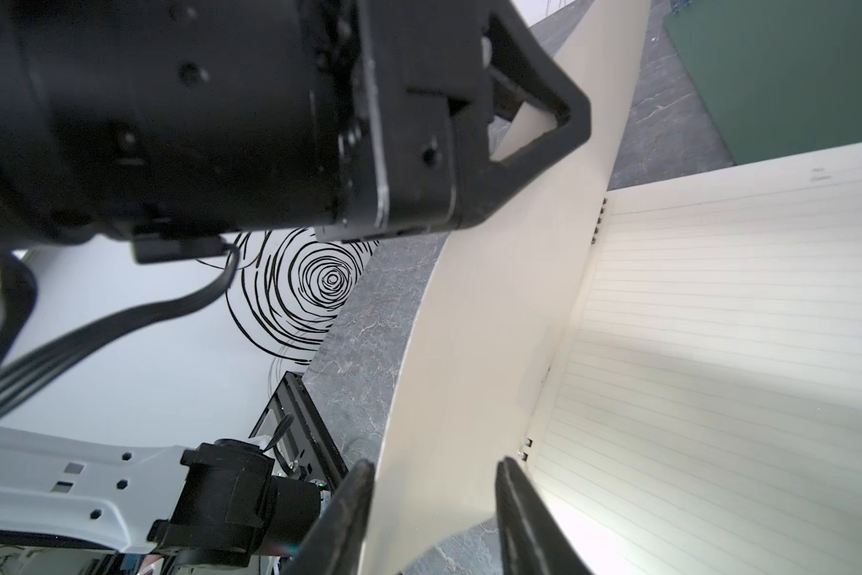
need to line the fingers up with the cream notebook at (x=717, y=432), which way, left or right?
1. right
2. left
Answer: 1
